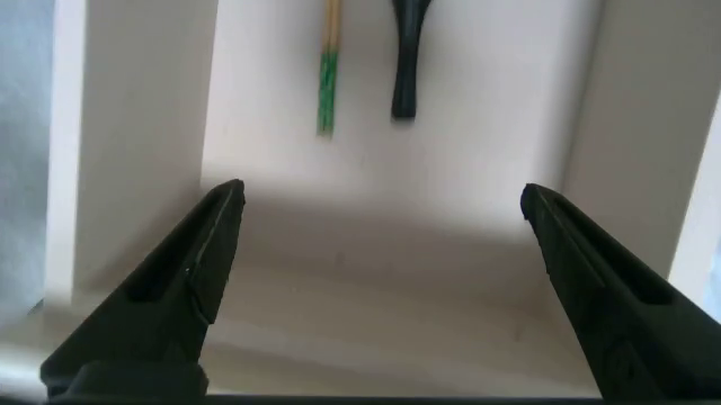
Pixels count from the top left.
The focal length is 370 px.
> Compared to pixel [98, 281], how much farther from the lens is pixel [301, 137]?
4.2 in
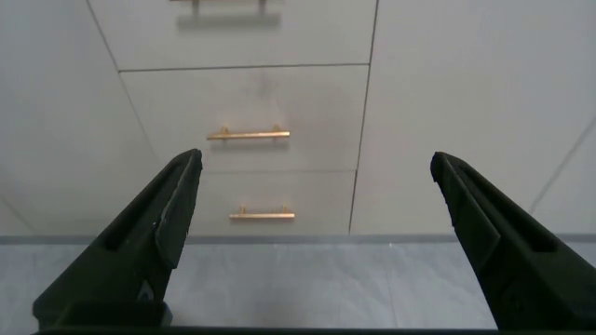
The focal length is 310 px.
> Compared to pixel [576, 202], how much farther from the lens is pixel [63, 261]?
5.0 in
